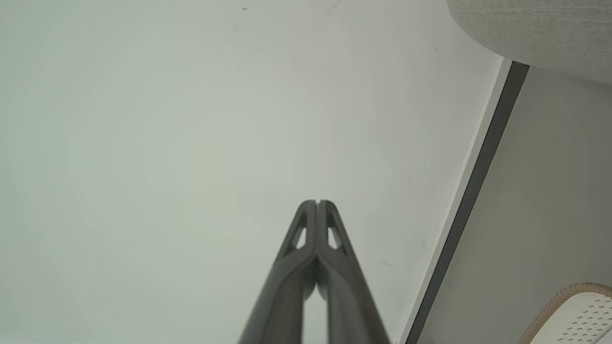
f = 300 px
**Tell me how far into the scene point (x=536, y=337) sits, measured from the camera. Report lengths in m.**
Around 0.371 m.

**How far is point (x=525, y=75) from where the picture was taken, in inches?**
Around 24.4 in.

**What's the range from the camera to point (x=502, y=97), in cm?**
Around 63.0 cm.

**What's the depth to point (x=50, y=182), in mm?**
Around 714 mm.

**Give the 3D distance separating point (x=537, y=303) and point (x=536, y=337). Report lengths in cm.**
Around 22.6 cm.

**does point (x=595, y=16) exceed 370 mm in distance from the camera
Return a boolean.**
False

